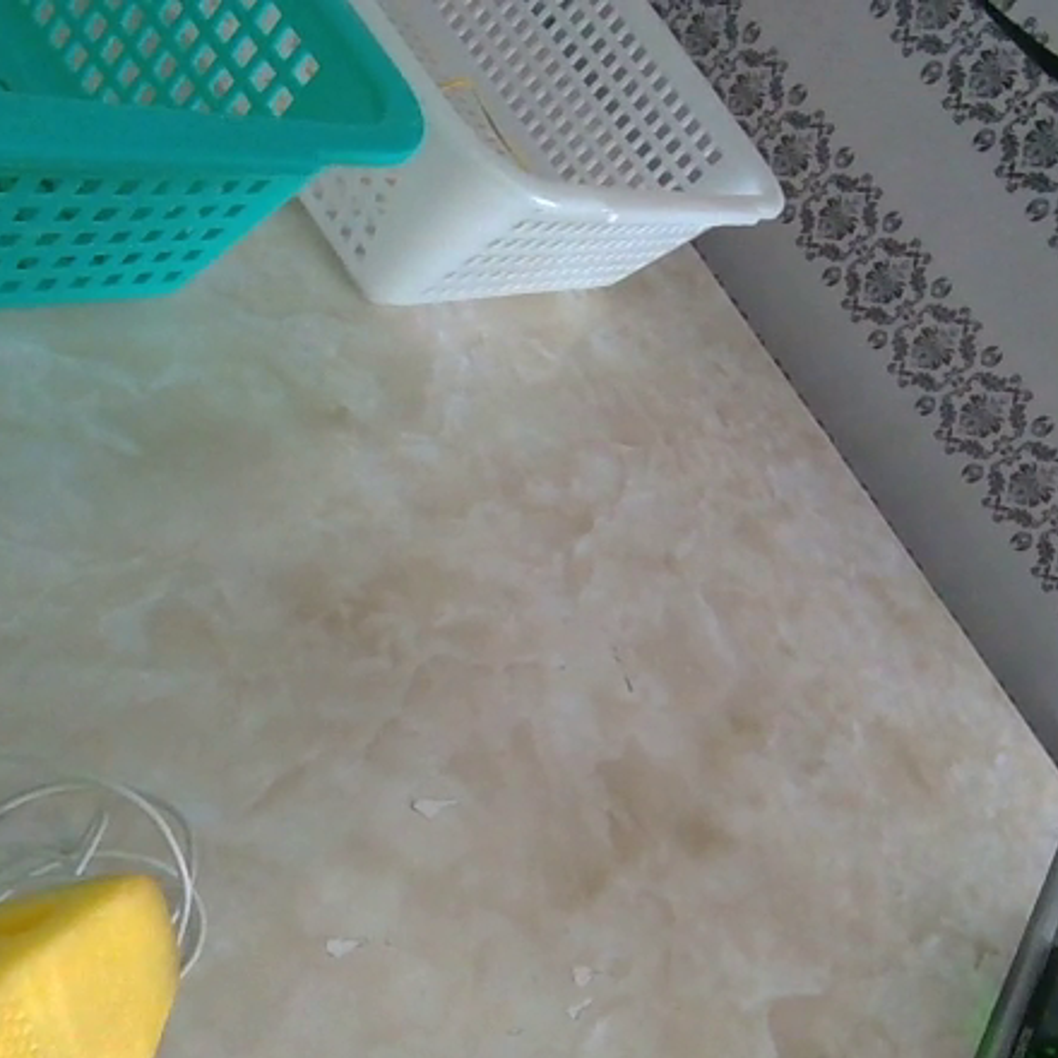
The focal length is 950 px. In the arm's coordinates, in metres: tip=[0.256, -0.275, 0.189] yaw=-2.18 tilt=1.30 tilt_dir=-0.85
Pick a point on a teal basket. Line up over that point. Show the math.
Teal basket: pixel (68, 150)
Spot straight below the gripper: below the image
Gap right in the image: about -0.097 m
Gap up in the image: about 0.160 m
Image right, in the arm's axes = (cos(yaw), sin(yaw)) = (cos(-2.18), sin(-2.18)) = (-0.572, -0.820)
Image up, in the arm's axes = (-sin(yaw), cos(yaw)) = (0.820, -0.572)
Move = gap right * image right + gap up * image up = -0.097 * (-0.572, -0.820) + 0.160 * (0.820, -0.572) = (0.187, -0.012) m
Goal = tip + move = (0.256, -0.275) + (0.187, -0.012) = (0.443, -0.287) m
Length of the move = sqrt(0.187^2 + (-0.012)^2) = 0.187 m
Lined up to begin with (within 0.02 m)? 0.187 >= 0.02, so no
